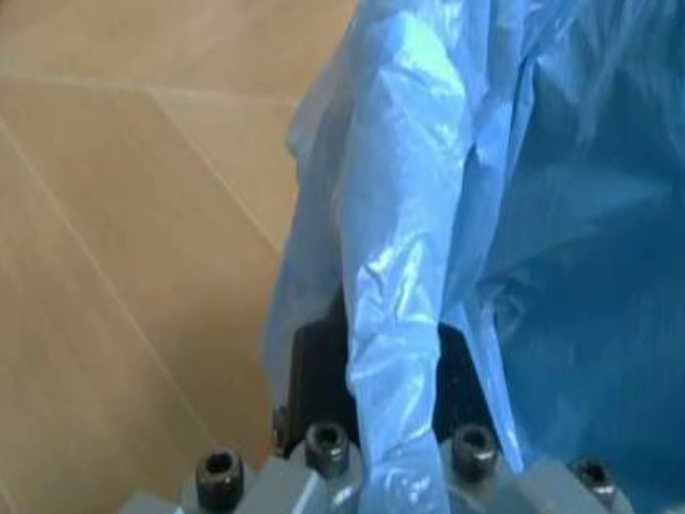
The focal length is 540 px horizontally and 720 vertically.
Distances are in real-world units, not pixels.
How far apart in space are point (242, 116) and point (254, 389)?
0.837ft

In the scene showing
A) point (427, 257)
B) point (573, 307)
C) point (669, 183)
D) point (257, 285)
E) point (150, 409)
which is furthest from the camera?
point (257, 285)

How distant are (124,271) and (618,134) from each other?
445mm

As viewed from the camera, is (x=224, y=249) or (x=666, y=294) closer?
(x=666, y=294)

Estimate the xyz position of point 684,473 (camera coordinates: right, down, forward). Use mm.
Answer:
(155, 74, 241)

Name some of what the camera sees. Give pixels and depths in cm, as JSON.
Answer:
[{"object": "light blue bag", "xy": [624, 160], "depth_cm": 21.7}]

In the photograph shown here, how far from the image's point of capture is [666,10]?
191 mm

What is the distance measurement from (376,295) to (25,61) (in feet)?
2.179

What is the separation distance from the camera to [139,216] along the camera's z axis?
54.6 centimetres

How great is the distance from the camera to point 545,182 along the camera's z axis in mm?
228

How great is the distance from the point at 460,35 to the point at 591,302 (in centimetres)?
15.4

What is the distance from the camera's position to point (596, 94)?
0.207m

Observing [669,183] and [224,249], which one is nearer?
[669,183]

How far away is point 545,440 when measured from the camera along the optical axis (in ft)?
0.875

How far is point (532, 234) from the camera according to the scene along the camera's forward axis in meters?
0.240

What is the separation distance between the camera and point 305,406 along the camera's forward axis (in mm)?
106

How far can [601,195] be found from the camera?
8.89 inches

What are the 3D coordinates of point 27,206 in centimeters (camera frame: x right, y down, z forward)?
(-32.0, -3.8, 53.5)
